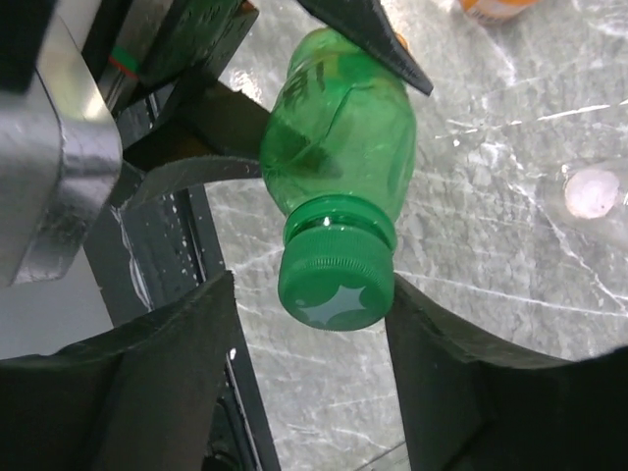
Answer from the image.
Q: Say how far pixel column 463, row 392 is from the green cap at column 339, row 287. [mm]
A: Approximately 37 millimetres.
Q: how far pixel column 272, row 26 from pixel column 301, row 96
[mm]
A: Approximately 258 millimetres.
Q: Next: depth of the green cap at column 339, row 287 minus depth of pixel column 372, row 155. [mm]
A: Approximately -26 millimetres.
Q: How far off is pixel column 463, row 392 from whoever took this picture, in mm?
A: Approximately 66 millimetres.
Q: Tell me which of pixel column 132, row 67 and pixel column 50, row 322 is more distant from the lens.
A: Pixel column 50, row 322.
